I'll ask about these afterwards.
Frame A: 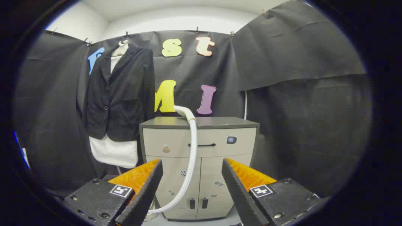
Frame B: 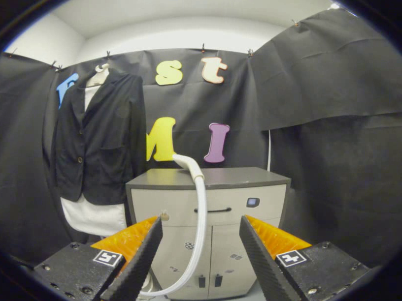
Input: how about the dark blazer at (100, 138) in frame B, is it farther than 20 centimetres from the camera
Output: Yes.
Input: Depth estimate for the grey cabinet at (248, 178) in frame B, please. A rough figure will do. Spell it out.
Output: Fifty centimetres.
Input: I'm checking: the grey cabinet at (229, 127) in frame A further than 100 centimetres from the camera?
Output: No.
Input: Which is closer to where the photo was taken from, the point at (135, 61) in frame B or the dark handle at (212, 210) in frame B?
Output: The dark handle at (212, 210) in frame B.
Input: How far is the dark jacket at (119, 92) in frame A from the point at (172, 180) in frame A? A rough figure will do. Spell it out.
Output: Fifty-three centimetres.
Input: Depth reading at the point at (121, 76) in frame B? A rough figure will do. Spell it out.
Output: Fifty-one centimetres.
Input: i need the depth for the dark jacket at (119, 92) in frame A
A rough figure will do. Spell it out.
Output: Forty-five centimetres.
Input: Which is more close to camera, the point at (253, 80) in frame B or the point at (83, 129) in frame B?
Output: The point at (83, 129) in frame B.
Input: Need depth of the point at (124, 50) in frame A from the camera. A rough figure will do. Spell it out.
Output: Forty-six centimetres.
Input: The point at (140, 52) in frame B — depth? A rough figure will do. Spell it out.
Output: One hundred one centimetres.
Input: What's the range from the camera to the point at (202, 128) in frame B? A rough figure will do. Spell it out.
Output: One hundred six centimetres.
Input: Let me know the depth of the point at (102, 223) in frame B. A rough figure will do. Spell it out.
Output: Forty-three centimetres.
